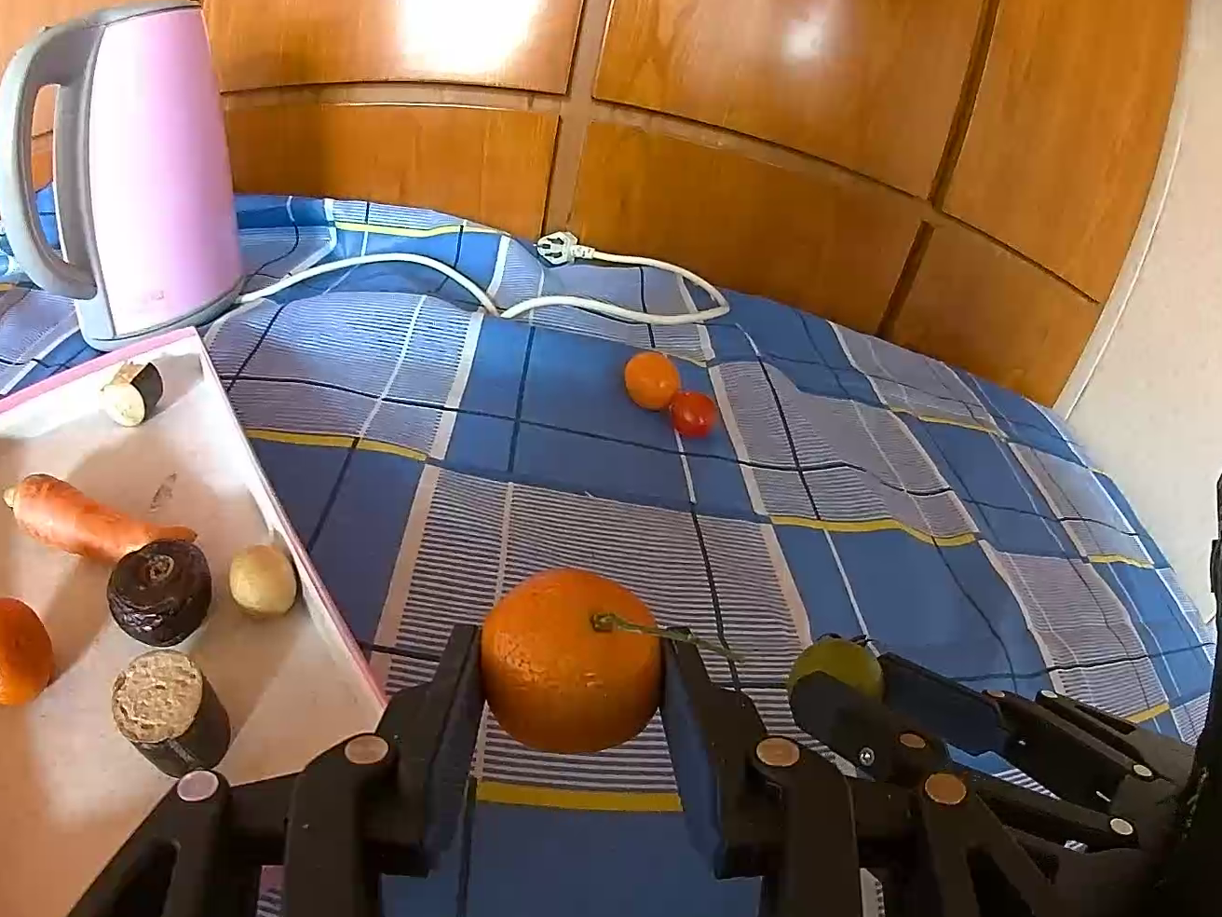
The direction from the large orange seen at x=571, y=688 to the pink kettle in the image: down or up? up
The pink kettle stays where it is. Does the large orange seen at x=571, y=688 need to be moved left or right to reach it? left
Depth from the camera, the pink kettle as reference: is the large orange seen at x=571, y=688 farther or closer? closer
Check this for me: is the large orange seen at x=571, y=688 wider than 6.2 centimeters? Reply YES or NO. NO
